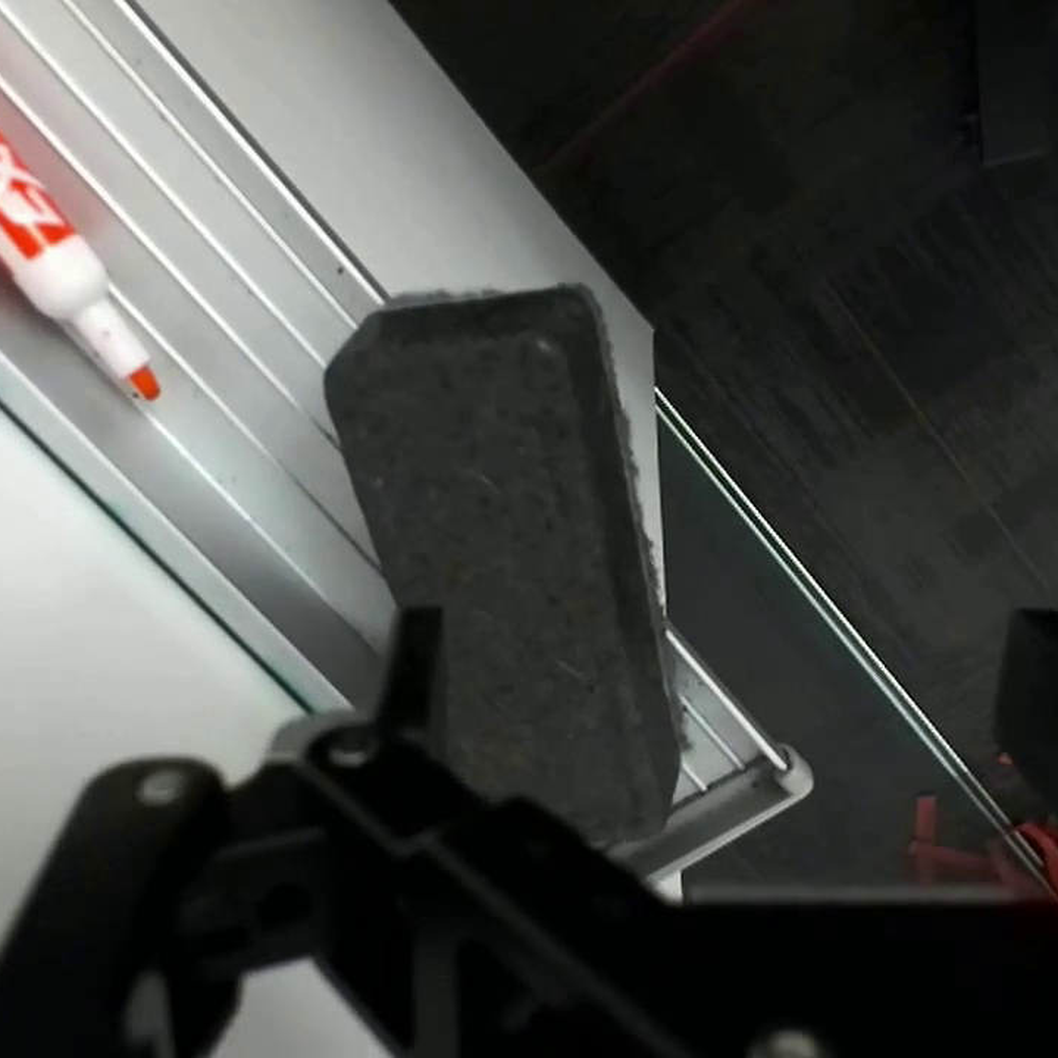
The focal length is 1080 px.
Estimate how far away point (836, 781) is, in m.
1.560
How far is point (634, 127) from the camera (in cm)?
123.5
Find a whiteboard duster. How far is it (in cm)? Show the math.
Location: (509, 545)
Edges: (393, 596), (648, 544)
Apparent size = sqrt((648 - 393)^2 + (596 - 544)^2) = 260 px
True size: about 5.5 cm
Depth = focal length * true size / apparent size = 1080 * 5.5 / 260 = 22.8 cm
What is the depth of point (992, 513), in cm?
138.1
